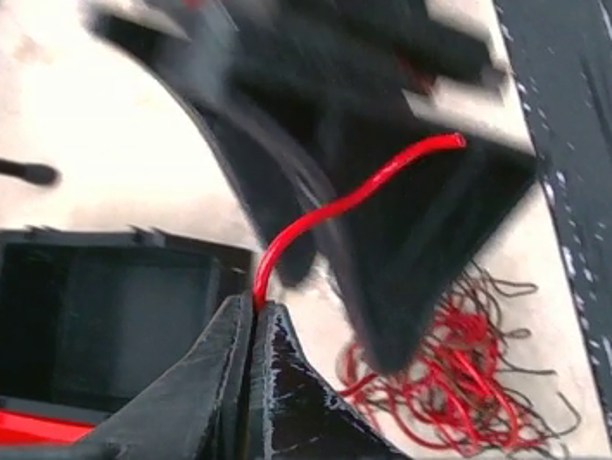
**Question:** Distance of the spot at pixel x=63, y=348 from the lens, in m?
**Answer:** 0.519 meters

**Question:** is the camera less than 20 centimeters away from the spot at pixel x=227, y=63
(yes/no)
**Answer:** yes

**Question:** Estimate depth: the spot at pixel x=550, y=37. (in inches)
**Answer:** 16.9 inches

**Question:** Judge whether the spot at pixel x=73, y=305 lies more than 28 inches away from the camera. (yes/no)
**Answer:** no

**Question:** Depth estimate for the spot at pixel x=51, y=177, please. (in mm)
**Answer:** 552 millimeters

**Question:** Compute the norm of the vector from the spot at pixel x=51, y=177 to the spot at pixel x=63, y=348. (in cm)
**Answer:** 14.1 centimeters

